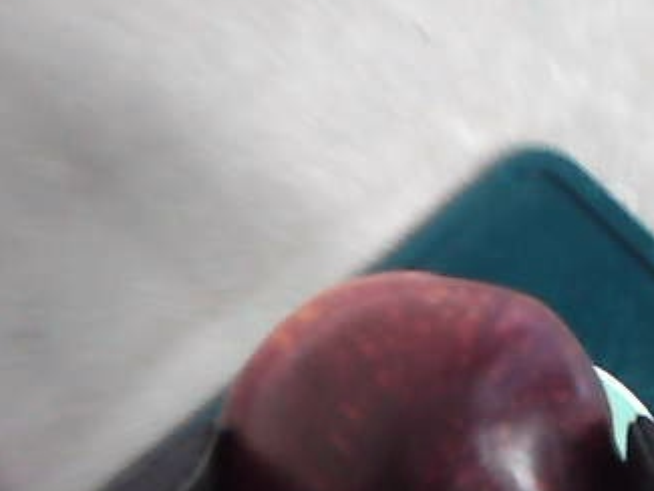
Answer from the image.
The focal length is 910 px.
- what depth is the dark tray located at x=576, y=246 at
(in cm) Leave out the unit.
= 40.5
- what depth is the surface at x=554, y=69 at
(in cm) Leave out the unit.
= 44.3
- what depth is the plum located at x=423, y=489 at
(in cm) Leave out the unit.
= 10.2
